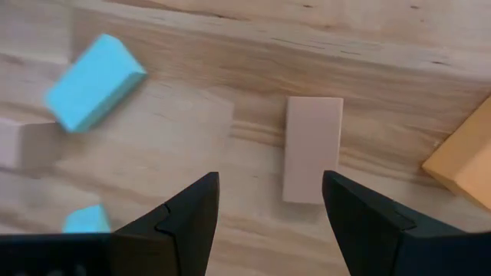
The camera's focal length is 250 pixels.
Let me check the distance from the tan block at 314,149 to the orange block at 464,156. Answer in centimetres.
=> 7.3 cm.
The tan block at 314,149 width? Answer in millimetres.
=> 33 mm.
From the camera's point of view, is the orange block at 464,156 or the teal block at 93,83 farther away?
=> The teal block.
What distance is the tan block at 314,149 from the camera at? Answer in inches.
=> 6.1 in.
